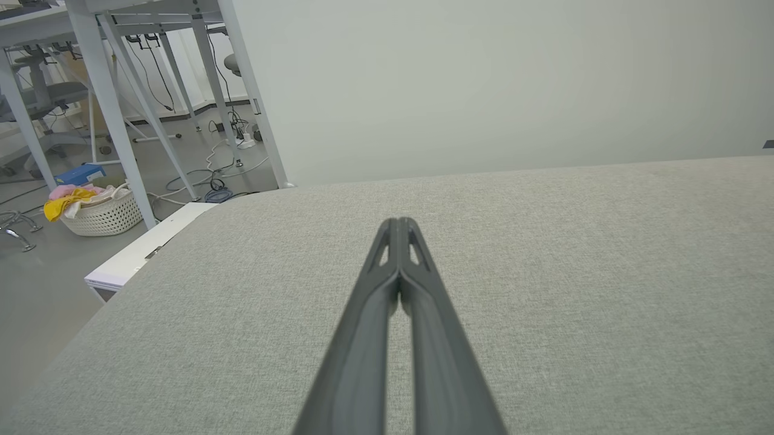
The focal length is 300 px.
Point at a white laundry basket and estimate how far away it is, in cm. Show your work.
Location: (100, 211)
Opposite edges: (95, 204), (111, 234)
Size in the image = √((111 − 95)² + (234 − 204)²) = 34 px
Actual size ≈ 12.9 cm
Depth = focal length × actual size / size in the image = 300 × 12.9 / 34 = 113.8 cm
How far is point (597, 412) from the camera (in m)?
0.172
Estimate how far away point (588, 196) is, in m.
0.358
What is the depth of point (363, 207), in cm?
39.4
